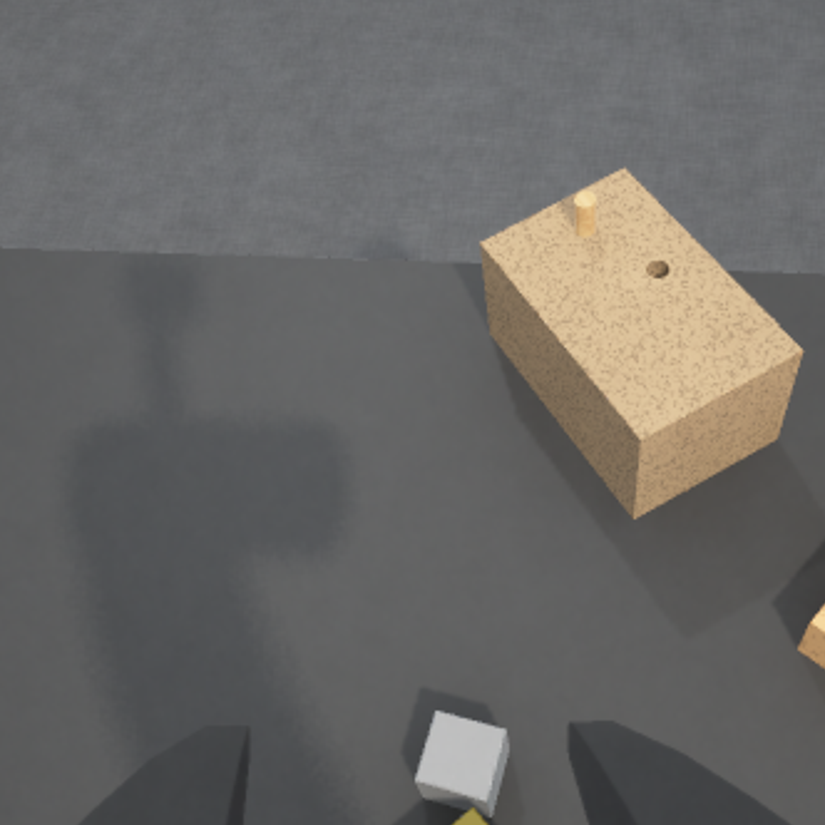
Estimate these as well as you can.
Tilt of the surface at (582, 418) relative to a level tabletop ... 90°
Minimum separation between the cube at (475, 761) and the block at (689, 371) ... 12.4 cm
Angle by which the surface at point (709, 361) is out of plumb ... 90°
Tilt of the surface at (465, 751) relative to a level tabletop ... 0°
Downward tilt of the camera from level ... 57°
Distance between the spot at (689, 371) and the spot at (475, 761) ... 18.7 cm
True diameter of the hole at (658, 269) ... 1.0 cm
